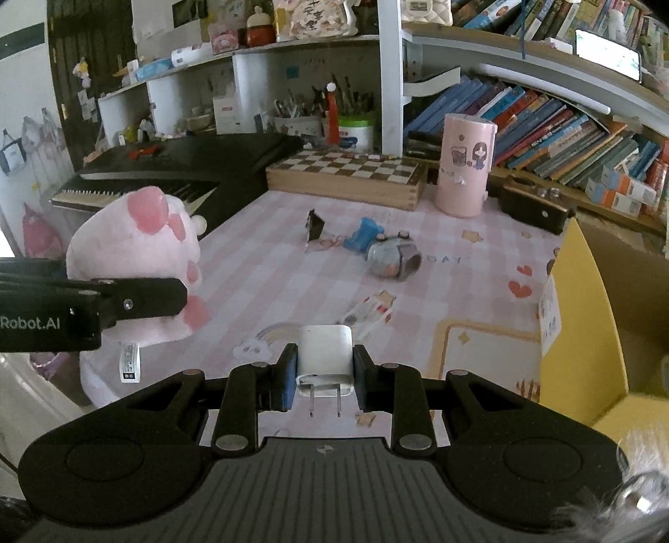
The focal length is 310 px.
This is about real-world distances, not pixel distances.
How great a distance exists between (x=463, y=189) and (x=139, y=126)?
1194 millimetres

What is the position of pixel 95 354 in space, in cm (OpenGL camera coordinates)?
(-26.4, -8.9, -28.5)

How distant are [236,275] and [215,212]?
177mm

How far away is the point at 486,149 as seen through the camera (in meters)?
0.401

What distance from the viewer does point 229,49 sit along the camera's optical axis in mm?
637

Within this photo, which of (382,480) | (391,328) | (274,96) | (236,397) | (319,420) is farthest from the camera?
(274,96)

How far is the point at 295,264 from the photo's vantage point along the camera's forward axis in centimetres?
39.5

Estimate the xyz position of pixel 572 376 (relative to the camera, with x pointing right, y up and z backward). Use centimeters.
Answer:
(18.5, -7.4, -16.9)

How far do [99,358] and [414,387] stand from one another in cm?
35.0

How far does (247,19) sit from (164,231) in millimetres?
815

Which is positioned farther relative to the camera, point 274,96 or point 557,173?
point 274,96

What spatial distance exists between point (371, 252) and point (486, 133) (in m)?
0.267

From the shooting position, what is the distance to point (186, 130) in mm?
926

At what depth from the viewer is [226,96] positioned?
785mm

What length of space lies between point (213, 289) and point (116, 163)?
80.7 centimetres

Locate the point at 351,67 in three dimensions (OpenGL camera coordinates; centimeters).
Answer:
(8.1, 59.4, -73.7)

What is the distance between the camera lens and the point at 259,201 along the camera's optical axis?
556mm

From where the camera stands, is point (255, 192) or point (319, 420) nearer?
point (319, 420)

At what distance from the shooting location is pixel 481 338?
0.282 metres

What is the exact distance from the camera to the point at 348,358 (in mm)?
129

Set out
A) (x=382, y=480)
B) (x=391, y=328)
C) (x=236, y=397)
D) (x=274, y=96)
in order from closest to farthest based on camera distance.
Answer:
(x=382, y=480) → (x=236, y=397) → (x=391, y=328) → (x=274, y=96)

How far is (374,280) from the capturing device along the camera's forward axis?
0.364 meters

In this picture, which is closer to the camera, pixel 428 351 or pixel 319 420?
pixel 319 420
